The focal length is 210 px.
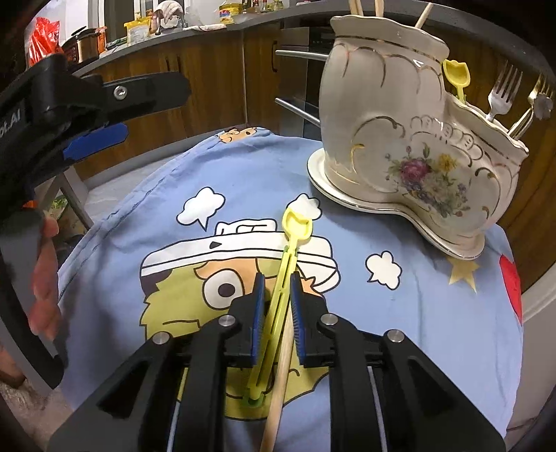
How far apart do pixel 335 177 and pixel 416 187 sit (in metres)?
0.06

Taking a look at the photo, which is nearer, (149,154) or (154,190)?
(154,190)

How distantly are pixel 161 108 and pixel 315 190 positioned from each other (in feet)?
0.48

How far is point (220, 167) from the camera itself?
0.21m

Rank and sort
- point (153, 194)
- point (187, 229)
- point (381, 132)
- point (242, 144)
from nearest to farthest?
1. point (381, 132)
2. point (187, 229)
3. point (153, 194)
4. point (242, 144)

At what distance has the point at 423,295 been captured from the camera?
12.2cm

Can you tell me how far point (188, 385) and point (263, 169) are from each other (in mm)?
192

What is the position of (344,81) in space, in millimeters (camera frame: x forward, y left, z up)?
(99, -40, 86)

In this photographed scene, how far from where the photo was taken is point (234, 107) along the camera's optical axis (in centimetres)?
116.6

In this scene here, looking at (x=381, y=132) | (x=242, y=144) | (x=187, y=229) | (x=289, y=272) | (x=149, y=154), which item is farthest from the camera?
(x=149, y=154)

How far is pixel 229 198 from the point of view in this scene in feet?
0.60

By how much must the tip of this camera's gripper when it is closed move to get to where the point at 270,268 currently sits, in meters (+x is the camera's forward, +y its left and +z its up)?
(0.011, 0.005, 0.009)

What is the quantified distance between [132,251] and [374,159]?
0.621 feet

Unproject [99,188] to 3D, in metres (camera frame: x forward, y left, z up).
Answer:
(1.032, 1.153, 0.261)

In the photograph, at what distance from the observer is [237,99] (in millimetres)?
1132

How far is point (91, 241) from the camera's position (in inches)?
5.69

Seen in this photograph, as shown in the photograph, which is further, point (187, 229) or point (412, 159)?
point (187, 229)

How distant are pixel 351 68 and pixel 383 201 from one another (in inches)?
3.94

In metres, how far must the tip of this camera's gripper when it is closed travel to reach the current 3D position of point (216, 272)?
0.04

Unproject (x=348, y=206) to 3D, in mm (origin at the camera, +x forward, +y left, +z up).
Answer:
(153, -54, 16)

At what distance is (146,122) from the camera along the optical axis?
0.96 meters

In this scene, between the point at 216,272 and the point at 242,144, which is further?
the point at 242,144

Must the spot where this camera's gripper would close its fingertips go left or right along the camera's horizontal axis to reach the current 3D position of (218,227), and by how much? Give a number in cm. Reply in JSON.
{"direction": "left", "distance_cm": 4.6}

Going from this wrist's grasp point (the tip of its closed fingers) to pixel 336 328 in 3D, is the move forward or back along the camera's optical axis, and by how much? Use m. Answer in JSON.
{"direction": "back", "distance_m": 0.057}

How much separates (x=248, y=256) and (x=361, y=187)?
95mm

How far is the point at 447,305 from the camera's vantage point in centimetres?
11.4

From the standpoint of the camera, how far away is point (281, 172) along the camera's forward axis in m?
0.20
